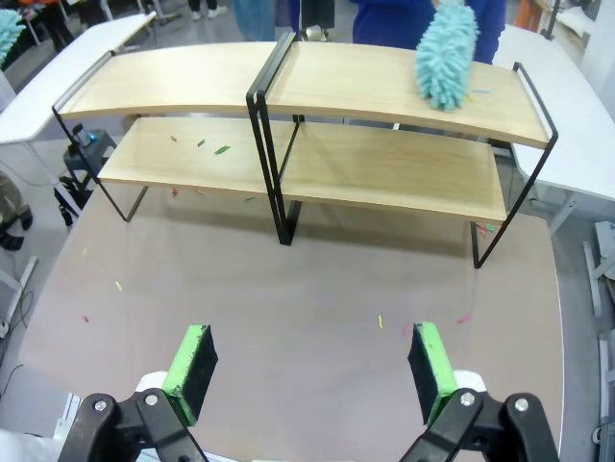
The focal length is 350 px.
### Could you estimate how far the spot at pixel column 461, row 344 is from the camera (centimeters)?
57.5

### How far off is the spot at pixel column 47, row 150 from whoever took this picture (centimeters)?
230.3

### distance camera the spot at pixel column 47, row 317
Report lengths in centimeters.
64.8

